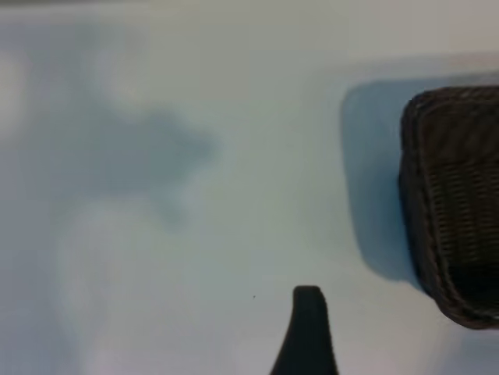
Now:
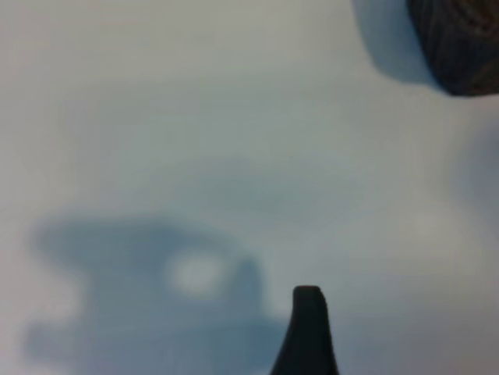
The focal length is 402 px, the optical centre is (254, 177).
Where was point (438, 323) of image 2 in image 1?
out of view
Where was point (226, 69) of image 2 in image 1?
[223, 244]
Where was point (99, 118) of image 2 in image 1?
[103, 302]
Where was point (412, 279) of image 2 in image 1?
out of view
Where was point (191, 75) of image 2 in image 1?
[190, 251]
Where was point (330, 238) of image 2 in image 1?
out of view
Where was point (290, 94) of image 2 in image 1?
[282, 273]
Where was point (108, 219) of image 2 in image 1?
out of view
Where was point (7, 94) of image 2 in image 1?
[12, 275]
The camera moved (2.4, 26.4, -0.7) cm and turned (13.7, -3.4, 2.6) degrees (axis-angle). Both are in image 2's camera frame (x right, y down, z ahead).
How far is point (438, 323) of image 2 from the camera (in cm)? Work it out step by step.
Same point in image 1: out of view, so can't triangulate
Depth by eye: about 29.6 cm
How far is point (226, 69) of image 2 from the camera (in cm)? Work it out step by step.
Same point in image 1: (223, 244)
Lens distortion: small
Corrected for the turn = (223, 244) rotated by (-13.7, 3.4, -2.6) degrees = (251, 350)
Shift in y = 350 - 69 = 281 px
Pixels from centre = 350 - 177 = 173 px
Depth = (focal length * move down - pixels from centre * move ahead) / shift = (402 * 26.4 - 173 * (-0.7)) / 281 = (10612.8 - (-121.1)) / 281 = 10733.9 / 281 = 38.2 cm
